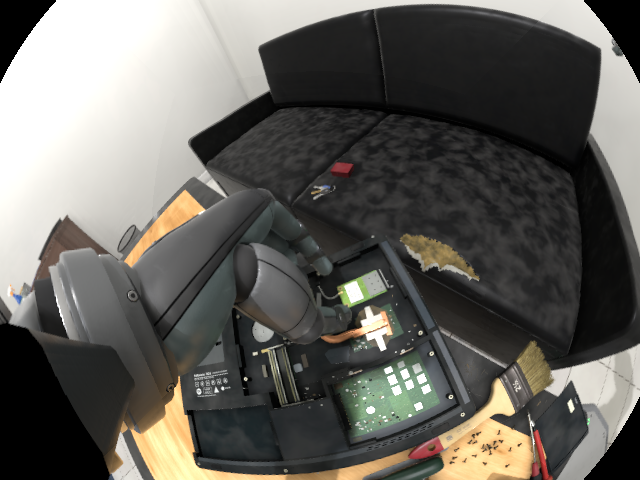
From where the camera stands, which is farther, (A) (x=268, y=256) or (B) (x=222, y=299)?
(A) (x=268, y=256)

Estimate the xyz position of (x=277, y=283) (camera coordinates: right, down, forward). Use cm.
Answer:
(-1.8, 1.9, 9.0)

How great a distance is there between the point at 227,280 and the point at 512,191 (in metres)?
0.655

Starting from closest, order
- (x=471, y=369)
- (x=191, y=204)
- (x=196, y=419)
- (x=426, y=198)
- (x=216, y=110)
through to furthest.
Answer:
1. (x=471, y=369)
2. (x=196, y=419)
3. (x=426, y=198)
4. (x=191, y=204)
5. (x=216, y=110)

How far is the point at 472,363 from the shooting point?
16.6cm

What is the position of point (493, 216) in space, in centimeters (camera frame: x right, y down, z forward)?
(40.4, -5.5, 38.4)

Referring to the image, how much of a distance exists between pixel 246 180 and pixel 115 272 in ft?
2.654

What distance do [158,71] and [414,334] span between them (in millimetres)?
2102

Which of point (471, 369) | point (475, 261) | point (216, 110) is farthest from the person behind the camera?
point (216, 110)

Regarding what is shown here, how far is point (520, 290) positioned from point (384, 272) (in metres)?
0.321

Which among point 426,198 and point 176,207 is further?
point 176,207

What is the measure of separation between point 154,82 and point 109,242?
1371 millimetres

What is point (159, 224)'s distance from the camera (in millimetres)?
556

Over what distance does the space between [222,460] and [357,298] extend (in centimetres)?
27.1

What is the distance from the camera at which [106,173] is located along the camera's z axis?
1018 mm

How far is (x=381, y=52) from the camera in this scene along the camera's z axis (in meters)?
0.583

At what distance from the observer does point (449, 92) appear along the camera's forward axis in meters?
0.523

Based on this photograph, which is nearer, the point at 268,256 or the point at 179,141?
the point at 268,256

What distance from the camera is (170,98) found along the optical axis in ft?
3.809

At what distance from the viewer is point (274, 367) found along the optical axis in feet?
0.682

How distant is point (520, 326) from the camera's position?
0.263 meters

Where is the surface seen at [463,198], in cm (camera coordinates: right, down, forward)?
(35.2, -10.2, 43.9)

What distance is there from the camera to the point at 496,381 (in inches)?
5.34
